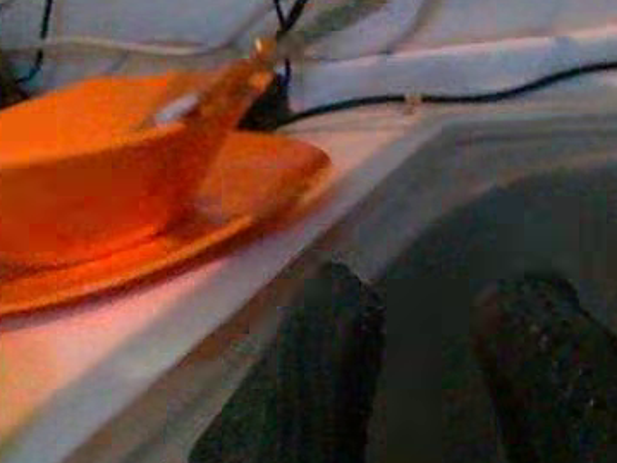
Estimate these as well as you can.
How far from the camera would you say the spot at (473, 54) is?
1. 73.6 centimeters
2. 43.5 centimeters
2. 43.5 centimeters
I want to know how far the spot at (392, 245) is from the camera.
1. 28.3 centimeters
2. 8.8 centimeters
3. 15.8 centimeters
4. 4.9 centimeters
1. 28.3 centimeters
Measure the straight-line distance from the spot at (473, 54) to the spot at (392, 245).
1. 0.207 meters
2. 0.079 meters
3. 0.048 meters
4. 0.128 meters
1. 0.207 meters
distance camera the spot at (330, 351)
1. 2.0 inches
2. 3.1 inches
2. 3.1 inches
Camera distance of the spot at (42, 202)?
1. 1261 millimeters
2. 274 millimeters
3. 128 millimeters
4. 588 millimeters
2. 274 millimeters
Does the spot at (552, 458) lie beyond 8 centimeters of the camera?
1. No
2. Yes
1. No
